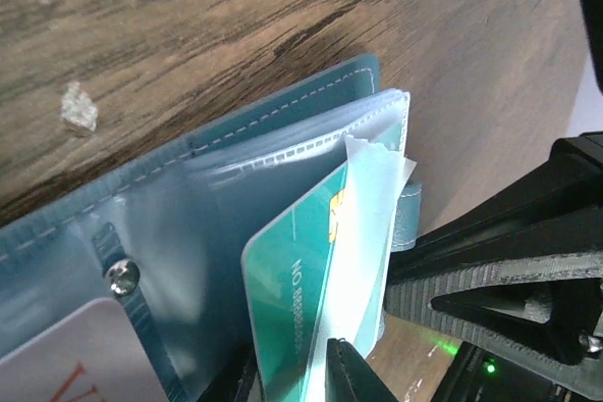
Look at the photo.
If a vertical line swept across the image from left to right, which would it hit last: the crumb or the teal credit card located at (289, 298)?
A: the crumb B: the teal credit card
B
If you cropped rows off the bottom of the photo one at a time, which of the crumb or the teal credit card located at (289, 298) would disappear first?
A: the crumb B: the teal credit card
B
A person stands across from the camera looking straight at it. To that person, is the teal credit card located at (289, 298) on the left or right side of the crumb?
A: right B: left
B
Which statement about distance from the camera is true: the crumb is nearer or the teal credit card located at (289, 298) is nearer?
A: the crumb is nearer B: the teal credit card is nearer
A
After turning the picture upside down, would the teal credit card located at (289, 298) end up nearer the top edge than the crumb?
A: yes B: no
A
